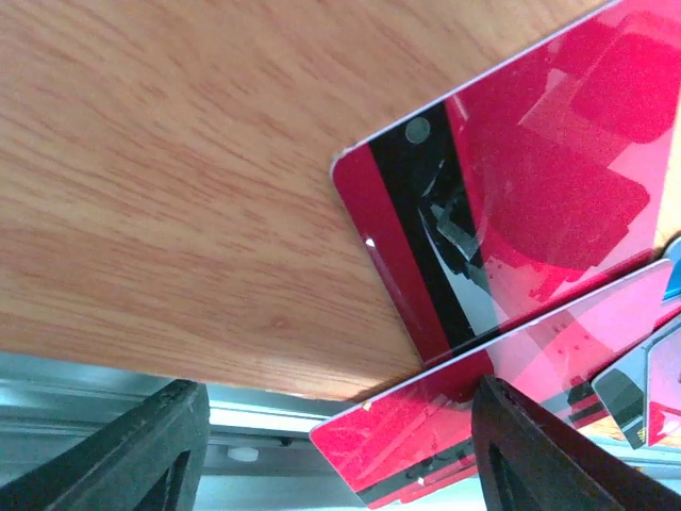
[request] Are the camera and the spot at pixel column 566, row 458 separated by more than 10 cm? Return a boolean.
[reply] False
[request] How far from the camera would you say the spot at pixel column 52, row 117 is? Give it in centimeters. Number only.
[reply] 4.0
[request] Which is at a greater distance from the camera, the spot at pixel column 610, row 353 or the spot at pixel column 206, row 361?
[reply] spot at pixel column 610, row 353
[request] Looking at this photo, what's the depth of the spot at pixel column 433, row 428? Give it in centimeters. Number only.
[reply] 9.9
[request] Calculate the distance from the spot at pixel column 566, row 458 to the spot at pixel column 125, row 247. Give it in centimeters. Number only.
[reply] 6.9
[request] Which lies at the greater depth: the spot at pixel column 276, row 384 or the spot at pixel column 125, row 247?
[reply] spot at pixel column 276, row 384
